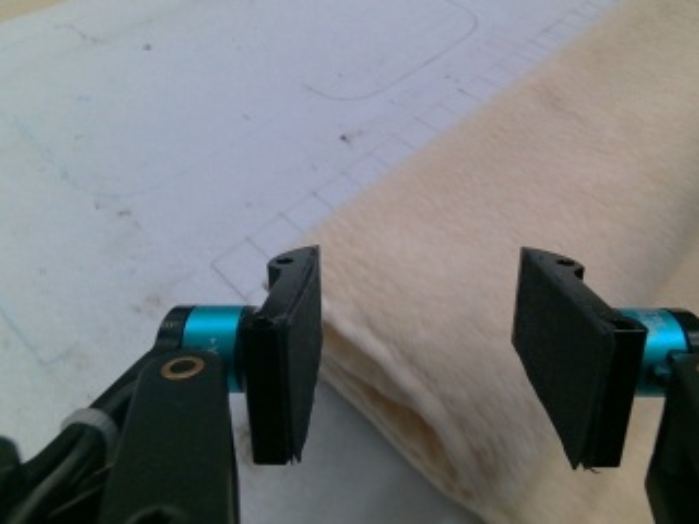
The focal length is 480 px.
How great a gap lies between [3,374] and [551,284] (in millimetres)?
191

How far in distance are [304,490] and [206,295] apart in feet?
0.282

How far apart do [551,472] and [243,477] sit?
0.101 meters

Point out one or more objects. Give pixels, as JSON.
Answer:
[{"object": "roll", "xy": [392, 402]}]

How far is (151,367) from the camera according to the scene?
0.069m

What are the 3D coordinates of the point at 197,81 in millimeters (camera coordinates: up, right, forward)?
(107, -90, 285)

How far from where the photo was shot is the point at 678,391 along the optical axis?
6.3 centimetres

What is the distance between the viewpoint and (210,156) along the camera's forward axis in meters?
0.247

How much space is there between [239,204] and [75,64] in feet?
0.541

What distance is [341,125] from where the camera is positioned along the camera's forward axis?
260 mm

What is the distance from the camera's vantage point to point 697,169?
0.655ft

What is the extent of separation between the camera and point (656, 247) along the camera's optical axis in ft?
0.586

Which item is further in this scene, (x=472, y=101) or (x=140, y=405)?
(x=472, y=101)

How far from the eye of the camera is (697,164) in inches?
7.92

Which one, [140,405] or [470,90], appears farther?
[470,90]

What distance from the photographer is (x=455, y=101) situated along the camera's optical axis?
0.272 metres

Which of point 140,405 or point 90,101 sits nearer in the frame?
point 140,405

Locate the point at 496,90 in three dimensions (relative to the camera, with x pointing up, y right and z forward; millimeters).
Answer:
(103, 88, 279)
